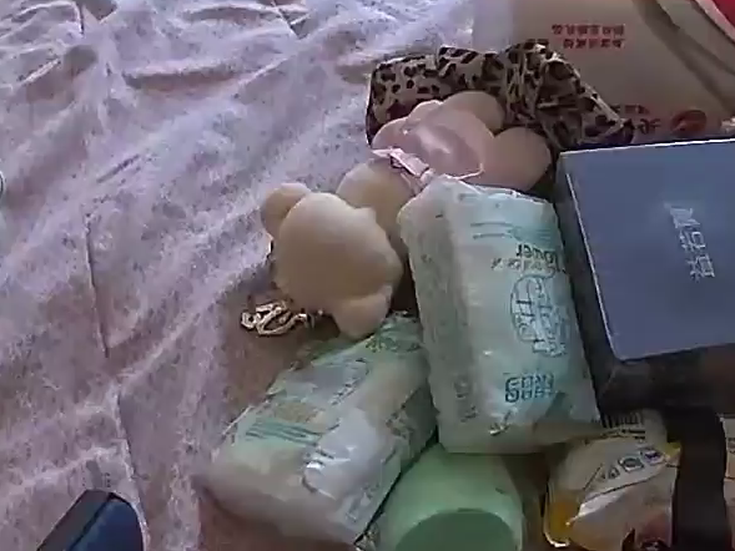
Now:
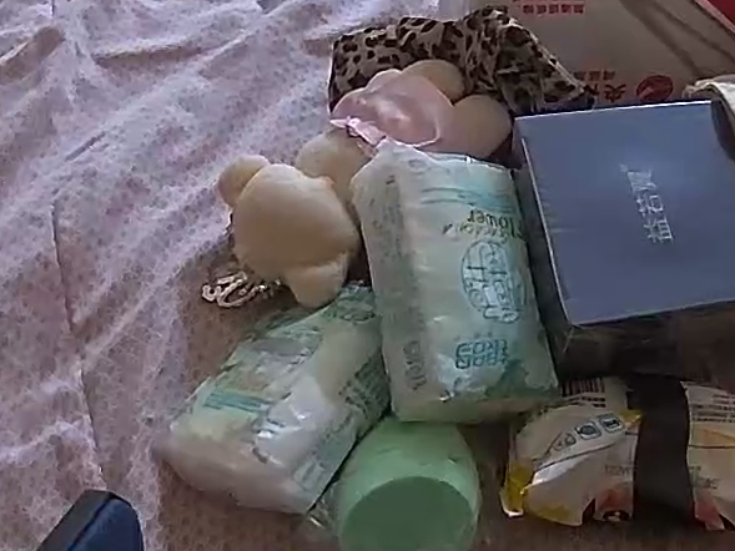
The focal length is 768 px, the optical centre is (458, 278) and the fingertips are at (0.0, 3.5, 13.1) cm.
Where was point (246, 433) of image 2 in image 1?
[294, 464]
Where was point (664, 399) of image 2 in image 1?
[702, 432]
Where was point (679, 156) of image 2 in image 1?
[719, 193]
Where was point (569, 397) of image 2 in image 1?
[610, 429]
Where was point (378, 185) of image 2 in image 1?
[428, 219]
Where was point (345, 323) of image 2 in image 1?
[390, 355]
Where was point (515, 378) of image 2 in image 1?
[561, 411]
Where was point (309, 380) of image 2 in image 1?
[356, 412]
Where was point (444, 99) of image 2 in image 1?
[486, 131]
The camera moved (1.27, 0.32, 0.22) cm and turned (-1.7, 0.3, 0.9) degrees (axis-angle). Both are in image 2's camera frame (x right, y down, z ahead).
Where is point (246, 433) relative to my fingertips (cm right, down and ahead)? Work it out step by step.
In image 1: (294, 464)
Lens distortion: small
Without the rotation = (294, 464) rotated by (1.7, -0.3, -0.9) degrees = (294, 443)
Shift in x = 294 - 246 = 48 px
Pixels from centre = 294 - 458 = -164 px
Depth = (focal length × move right - pixels from centre × move ahead) / shift = (768 × 1.27 - (-164) × 0.22) / 48 = (975.36 - (-36.08)) / 48 = 1011.44 / 48 = 21.1 cm
Right of the camera ≈ -6.0 cm
Down from the camera ≈ 4.4 cm
From the fingertips = (right, down, depth) - fingertips = (-6.0, 4.4, 21.1) - (0.0, 3.5, 13.1) = (-6.0, 0.9, 8.0) cm
Between the fingers? no
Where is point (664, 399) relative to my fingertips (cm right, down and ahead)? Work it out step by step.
In image 1: (702, 432)
Lens distortion: too large to triangulate
Estimated depth ≈ 23.0 cm
Right of the camera ≈ 6.4 cm
Down from the camera ≈ 3.8 cm
From the fingertips = (right, down, depth) - fingertips = (6.4, 3.8, 23.0) - (0.0, 3.5, 13.1) = (6.4, 0.3, 9.9) cm
Between the fingers? no
